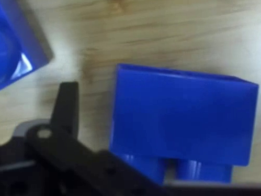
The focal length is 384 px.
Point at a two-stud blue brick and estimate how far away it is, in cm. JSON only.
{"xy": [185, 118], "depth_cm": 16.7}
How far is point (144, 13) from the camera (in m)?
0.20
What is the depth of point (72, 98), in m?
0.14
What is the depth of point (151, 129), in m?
0.17
